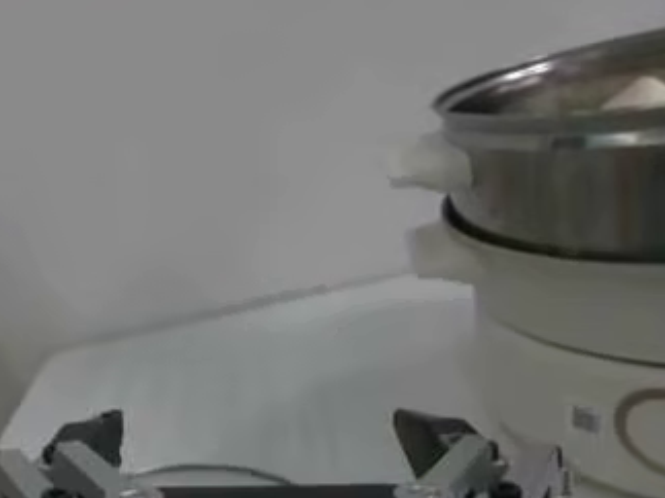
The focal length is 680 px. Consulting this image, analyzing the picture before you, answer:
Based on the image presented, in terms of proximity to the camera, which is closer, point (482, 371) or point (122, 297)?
point (482, 371)

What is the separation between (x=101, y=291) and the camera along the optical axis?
0.734m

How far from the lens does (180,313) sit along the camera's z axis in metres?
0.754

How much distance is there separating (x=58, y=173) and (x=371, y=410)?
0.415 metres

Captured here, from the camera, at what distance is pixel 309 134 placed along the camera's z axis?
720mm

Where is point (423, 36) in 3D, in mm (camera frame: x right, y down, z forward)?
(88, -214, 707)

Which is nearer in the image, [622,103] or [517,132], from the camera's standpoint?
[517,132]

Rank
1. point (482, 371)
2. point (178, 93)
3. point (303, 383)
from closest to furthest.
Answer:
point (482, 371) → point (303, 383) → point (178, 93)

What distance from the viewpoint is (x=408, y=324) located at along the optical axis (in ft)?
2.152

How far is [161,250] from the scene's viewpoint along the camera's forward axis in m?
0.731

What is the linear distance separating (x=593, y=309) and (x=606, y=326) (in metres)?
0.010

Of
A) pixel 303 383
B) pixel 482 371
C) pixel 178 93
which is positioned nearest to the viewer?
pixel 482 371

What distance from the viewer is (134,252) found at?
2.387 ft

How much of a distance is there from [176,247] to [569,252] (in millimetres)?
472

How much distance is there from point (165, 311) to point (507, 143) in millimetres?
493

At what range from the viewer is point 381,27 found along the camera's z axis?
699 millimetres

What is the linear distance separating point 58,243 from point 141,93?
18.9cm

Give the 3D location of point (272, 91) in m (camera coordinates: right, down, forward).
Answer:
(-0.064, -0.162, 0.701)

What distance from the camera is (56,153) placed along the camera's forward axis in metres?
0.685

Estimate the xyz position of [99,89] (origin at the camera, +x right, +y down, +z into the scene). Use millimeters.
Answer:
(-241, -165, 674)

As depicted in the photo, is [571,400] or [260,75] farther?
[260,75]

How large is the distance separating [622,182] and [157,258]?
0.520 metres

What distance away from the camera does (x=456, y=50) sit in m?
0.716
